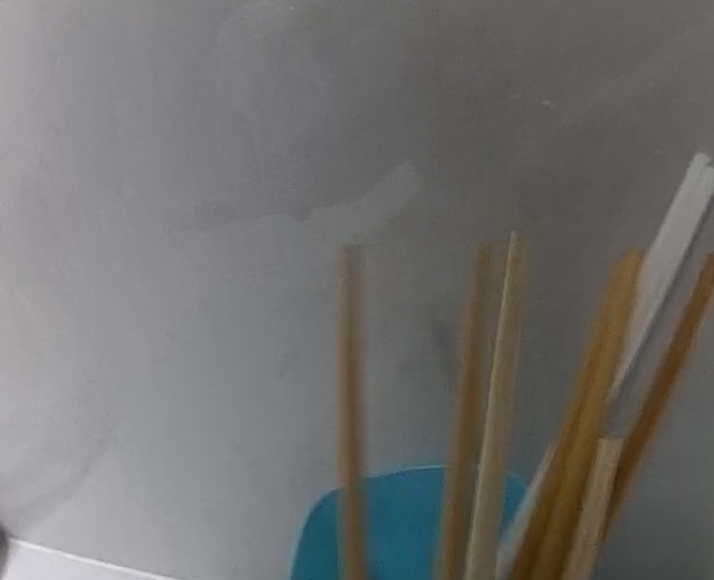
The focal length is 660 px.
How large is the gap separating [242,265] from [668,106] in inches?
5.79

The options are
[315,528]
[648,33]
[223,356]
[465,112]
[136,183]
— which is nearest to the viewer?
[648,33]

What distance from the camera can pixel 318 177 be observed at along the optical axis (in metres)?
0.203

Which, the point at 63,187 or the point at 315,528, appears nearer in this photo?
the point at 315,528

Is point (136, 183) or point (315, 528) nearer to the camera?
point (315, 528)

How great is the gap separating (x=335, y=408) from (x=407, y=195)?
0.303 feet

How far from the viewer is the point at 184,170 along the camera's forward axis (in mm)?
221

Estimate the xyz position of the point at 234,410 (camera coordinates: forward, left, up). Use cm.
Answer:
(27.0, 5.1, -4.9)

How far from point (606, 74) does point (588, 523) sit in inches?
4.42

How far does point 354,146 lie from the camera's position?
7.61 inches

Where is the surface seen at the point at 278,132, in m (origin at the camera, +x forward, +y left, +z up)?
(0.201, 0.025, 0.050)

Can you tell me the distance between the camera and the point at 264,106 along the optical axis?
198 mm

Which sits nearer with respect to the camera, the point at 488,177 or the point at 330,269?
the point at 488,177

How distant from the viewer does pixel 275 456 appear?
27.4cm

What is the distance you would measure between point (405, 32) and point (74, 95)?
0.420 feet

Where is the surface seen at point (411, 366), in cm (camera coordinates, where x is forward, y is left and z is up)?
(22.3, -1.9, -2.6)

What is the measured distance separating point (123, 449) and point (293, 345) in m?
0.140

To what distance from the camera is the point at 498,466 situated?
0.409 ft

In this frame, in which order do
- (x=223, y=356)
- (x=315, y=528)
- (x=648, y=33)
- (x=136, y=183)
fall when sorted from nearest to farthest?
(x=648, y=33) < (x=315, y=528) < (x=136, y=183) < (x=223, y=356)

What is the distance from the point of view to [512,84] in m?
0.166

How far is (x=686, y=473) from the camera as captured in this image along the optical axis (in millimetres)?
197

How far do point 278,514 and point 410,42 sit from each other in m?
0.218

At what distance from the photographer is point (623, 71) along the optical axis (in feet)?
0.500
